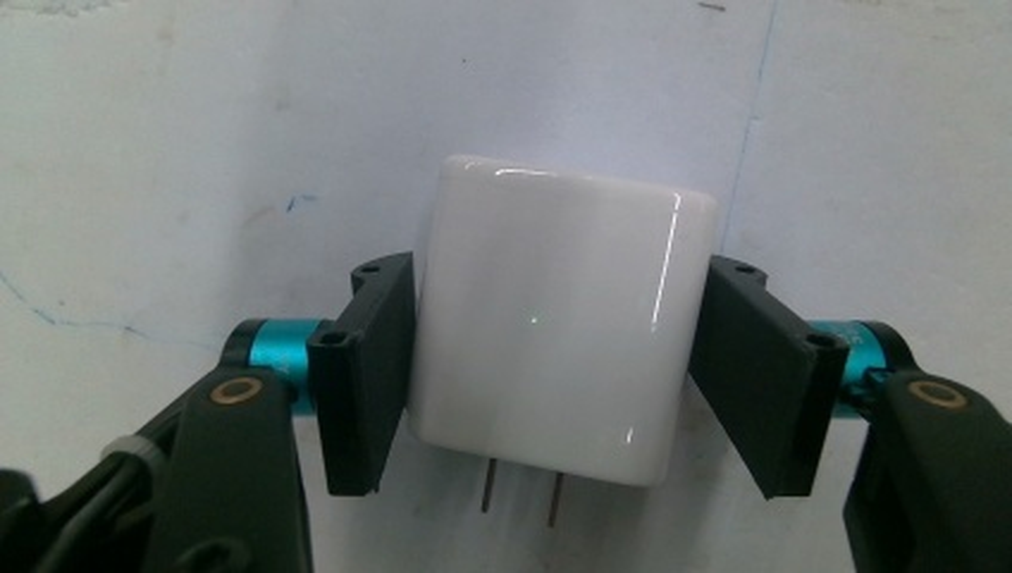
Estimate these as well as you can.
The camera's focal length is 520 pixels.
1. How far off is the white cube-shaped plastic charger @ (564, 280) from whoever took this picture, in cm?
8.0cm
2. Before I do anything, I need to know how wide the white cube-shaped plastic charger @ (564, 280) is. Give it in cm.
4.3cm
